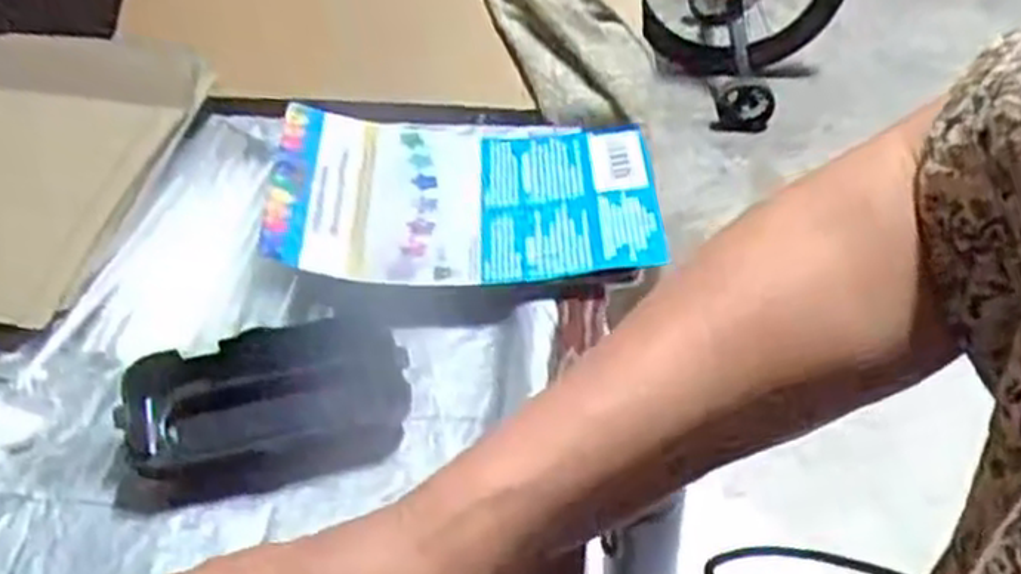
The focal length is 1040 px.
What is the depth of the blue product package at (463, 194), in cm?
50.0
